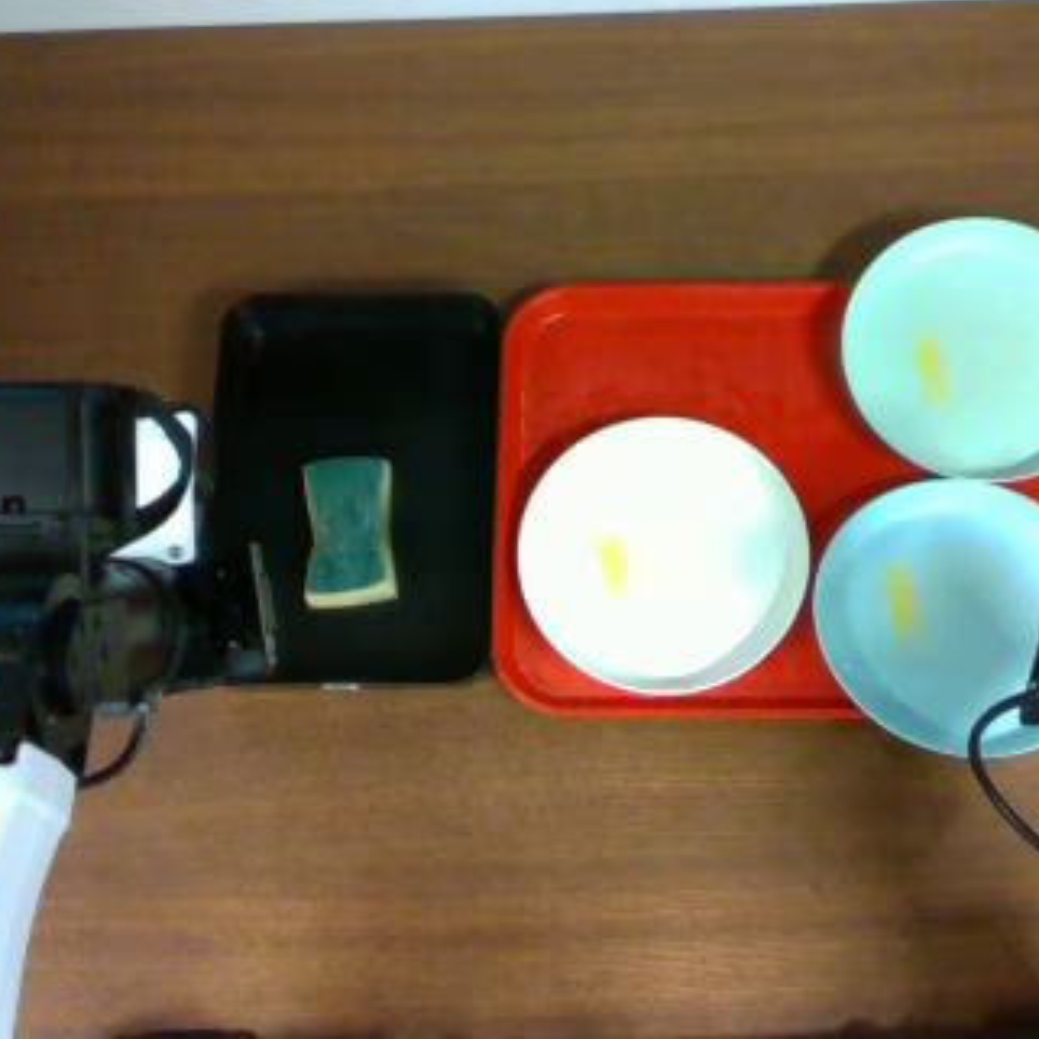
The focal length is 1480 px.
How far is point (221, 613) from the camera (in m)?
0.65
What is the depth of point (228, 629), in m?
0.65
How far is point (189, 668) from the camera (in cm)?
64.0
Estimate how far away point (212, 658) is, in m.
0.65
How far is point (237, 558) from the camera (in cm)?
65.1
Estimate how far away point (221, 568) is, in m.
0.65
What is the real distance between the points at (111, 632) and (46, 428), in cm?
8.0
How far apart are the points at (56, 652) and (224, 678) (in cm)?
16.7
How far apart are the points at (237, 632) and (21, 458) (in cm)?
14.7
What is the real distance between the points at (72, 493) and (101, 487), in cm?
1.8
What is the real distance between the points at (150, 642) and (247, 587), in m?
0.07
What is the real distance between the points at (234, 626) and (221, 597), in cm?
1.4
